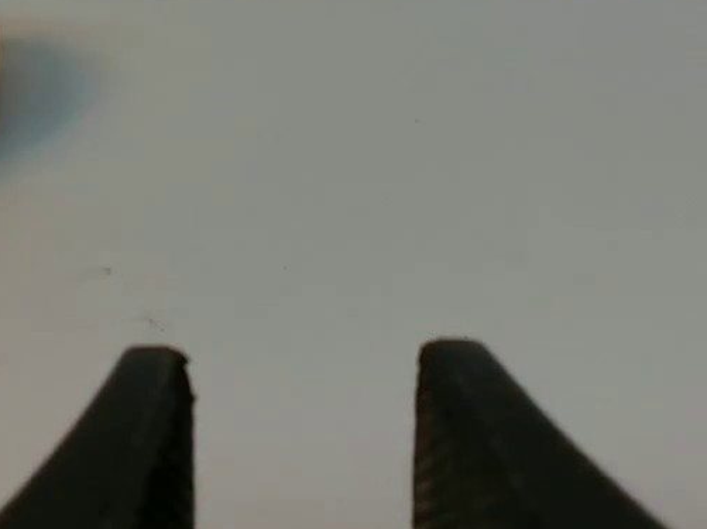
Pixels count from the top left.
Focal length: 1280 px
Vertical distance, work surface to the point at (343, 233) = 0 mm
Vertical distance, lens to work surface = 256 mm
